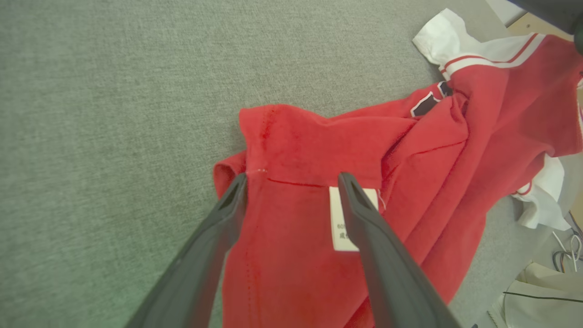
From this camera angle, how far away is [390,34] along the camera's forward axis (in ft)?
0.728

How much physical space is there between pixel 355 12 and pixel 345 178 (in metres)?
0.201

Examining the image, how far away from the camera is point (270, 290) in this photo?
0.108 metres

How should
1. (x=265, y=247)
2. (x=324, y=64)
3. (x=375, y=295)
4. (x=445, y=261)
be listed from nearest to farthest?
(x=375, y=295)
(x=265, y=247)
(x=445, y=261)
(x=324, y=64)

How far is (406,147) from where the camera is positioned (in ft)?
0.453

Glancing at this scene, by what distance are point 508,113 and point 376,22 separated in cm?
14.9

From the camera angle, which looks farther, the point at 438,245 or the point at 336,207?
the point at 438,245

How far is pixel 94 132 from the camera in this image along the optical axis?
103 millimetres

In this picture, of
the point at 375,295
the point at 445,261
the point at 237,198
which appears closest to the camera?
the point at 375,295

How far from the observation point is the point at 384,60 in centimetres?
20.3

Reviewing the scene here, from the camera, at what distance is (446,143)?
145mm

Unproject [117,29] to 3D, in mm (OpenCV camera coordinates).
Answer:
(-102, -83, 121)

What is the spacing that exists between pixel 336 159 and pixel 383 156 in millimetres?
32

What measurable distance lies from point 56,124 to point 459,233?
232 millimetres

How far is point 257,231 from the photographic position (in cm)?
11.4

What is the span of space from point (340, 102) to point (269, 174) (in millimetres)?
87

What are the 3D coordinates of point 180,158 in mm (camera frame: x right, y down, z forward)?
(-59, -8, 115)

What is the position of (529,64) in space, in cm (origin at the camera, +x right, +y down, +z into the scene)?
(23.6, -11.0, 20.7)

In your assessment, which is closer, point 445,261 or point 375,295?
point 375,295

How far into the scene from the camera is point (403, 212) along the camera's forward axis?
0.423 feet

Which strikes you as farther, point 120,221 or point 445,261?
point 445,261

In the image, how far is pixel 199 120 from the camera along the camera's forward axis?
12.3 centimetres

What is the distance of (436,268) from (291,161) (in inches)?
4.42
